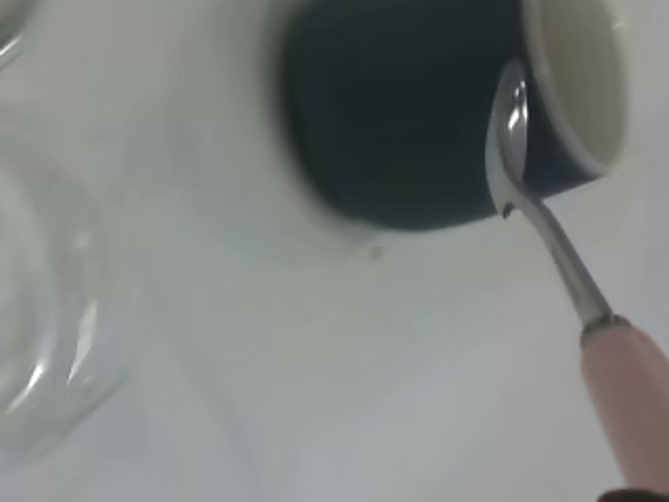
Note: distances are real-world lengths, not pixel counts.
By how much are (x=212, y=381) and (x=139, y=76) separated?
9.1 centimetres

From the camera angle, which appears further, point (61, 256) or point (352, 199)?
point (352, 199)

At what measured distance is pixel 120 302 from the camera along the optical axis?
344 mm

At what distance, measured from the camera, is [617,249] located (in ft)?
2.24

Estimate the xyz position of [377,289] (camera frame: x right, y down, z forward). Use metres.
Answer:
(0.015, 0.014, 0.463)

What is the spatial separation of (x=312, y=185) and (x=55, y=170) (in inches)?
4.86

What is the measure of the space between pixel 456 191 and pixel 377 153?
1.08 inches

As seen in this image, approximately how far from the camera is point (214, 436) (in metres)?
0.37

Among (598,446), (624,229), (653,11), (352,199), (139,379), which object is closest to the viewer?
(139,379)

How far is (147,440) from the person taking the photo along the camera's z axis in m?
0.34

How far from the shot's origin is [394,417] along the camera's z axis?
45.6 centimetres

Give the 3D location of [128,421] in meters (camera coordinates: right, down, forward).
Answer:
(-0.055, 0.046, 0.338)

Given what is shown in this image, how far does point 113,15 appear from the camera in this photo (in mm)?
364

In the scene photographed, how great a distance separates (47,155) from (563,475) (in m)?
0.32

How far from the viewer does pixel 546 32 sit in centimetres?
38.8

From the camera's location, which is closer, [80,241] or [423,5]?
[80,241]

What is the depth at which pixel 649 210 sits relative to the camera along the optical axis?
736mm

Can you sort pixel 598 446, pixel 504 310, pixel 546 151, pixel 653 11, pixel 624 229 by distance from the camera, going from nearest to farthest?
pixel 546 151 → pixel 504 310 → pixel 598 446 → pixel 624 229 → pixel 653 11

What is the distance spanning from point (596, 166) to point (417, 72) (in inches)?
2.50

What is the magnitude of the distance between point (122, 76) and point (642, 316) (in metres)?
0.41

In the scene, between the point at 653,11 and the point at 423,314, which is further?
the point at 653,11

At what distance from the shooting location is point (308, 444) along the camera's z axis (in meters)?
0.41

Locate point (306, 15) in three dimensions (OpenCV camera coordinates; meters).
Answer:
(-0.009, -0.078, 0.427)
